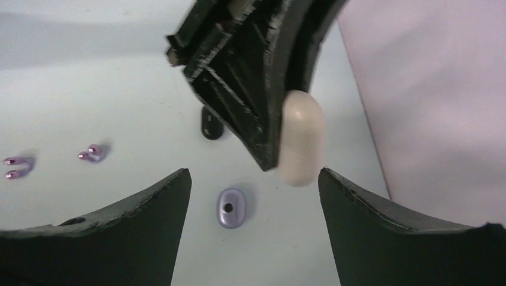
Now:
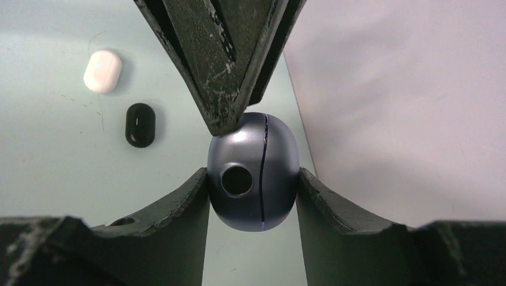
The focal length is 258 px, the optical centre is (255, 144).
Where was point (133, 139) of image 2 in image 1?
[206, 132]
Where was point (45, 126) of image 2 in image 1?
[143, 126]
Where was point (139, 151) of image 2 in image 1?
[211, 142]
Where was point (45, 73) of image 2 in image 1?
[141, 84]
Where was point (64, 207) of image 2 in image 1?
hidden
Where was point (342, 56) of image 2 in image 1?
[406, 36]
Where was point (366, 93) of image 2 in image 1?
[434, 74]
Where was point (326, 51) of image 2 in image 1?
[389, 32]
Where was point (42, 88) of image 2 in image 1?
[140, 96]
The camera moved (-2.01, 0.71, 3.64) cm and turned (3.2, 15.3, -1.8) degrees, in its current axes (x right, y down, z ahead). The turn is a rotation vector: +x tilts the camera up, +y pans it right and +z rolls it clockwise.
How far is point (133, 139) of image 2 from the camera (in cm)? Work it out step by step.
Same point in image 1: (206, 132)
Lens distortion: small
Corrected for the turn = (206, 132) rotated by (-3.2, -15.3, 1.8) degrees = (129, 143)
Shift in x = 129 - 133 = -4 px, too small to triangulate
Estimated depth ≈ 35.4 cm
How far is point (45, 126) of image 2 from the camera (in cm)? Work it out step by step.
Same point in image 1: (143, 126)
Lens distortion: small
Corrected for the turn = (143, 126) rotated by (-3.2, -15.3, 1.8) degrees = (49, 133)
Shift in y = 133 - 126 = 7 px, too small to triangulate
Estimated depth ≈ 31.6 cm
